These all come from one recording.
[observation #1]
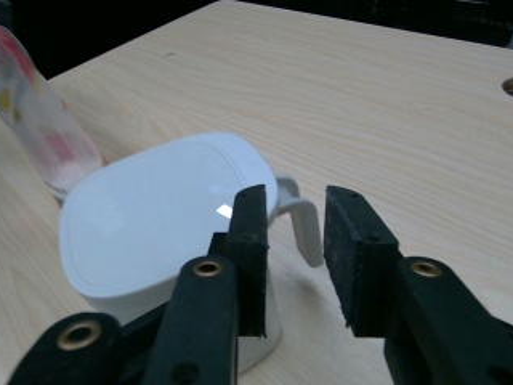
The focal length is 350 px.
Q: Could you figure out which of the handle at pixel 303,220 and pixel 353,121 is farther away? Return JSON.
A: {"estimate": "pixel 353,121"}
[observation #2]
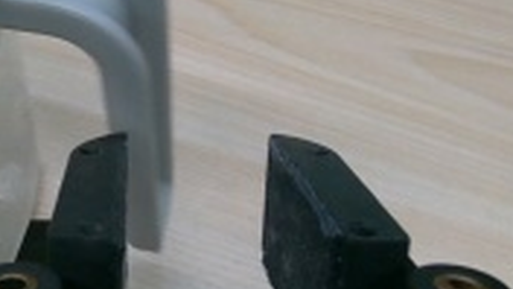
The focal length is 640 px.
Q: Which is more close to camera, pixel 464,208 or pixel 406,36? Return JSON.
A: {"estimate": "pixel 464,208"}
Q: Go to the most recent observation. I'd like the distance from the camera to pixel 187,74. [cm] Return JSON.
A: {"estimate_cm": 21.0}
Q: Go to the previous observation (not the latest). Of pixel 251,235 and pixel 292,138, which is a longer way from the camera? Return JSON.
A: {"estimate": "pixel 292,138"}
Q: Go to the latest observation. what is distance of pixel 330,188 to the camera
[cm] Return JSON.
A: {"estimate_cm": 8.8}
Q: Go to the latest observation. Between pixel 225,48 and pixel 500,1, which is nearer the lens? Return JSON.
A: {"estimate": "pixel 225,48"}
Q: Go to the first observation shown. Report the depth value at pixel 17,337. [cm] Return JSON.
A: {"estimate_cm": 23.6}
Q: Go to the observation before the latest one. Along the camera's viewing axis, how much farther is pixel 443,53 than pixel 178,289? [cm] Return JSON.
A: {"estimate_cm": 35.8}
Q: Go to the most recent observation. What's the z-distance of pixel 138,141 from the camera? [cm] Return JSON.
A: {"estimate_cm": 9.2}
